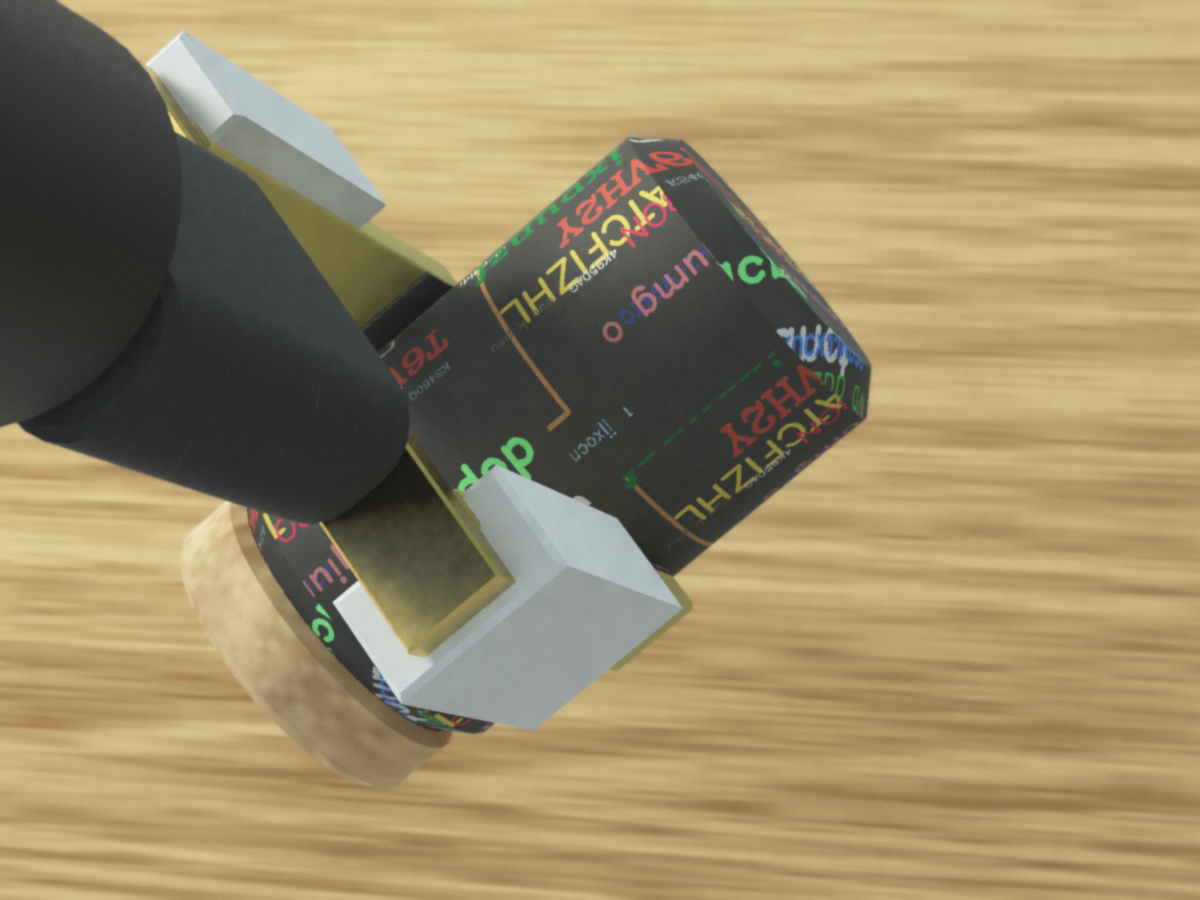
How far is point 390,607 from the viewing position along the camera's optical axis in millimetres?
337

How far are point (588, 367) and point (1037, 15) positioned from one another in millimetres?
381

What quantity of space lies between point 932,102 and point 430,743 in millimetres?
376

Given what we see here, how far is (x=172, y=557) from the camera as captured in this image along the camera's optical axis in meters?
0.83

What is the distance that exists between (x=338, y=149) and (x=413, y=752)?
10.2cm

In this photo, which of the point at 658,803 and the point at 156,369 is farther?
the point at 658,803

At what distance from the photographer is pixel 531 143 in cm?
78.1

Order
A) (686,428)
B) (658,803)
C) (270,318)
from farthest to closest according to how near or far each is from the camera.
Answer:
1. (658,803)
2. (686,428)
3. (270,318)

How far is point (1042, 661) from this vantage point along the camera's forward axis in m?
0.79

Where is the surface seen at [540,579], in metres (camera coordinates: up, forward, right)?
(-0.017, 0.337, -0.008)

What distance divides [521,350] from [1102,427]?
1.290ft

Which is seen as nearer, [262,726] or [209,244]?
[209,244]

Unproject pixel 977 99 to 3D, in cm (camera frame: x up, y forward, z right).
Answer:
(10.2, 75.5, 11.0)

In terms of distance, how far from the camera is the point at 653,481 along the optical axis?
16.17 inches

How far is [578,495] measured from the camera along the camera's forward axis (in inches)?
16.13

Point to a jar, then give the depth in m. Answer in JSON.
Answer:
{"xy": [574, 392], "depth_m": 0.407}

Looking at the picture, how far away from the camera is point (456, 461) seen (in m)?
0.41

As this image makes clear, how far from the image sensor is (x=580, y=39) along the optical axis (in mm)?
771
